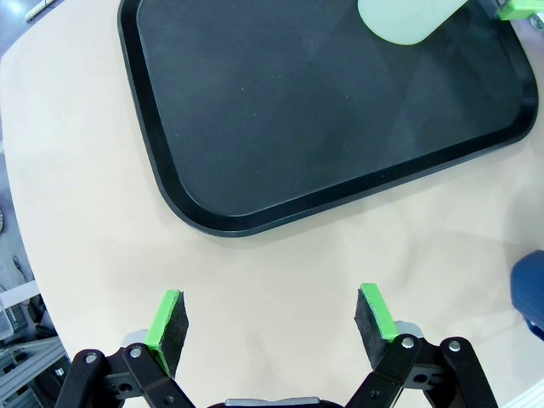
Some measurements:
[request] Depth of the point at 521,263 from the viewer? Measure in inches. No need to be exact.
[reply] approx. 8 in
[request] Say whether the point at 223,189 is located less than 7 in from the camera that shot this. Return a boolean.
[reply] false
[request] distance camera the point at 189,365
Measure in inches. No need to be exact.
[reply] approx. 10 in
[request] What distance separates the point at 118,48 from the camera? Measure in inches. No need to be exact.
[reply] approx. 9 in
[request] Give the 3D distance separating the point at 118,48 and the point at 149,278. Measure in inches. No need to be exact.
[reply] approx. 8 in
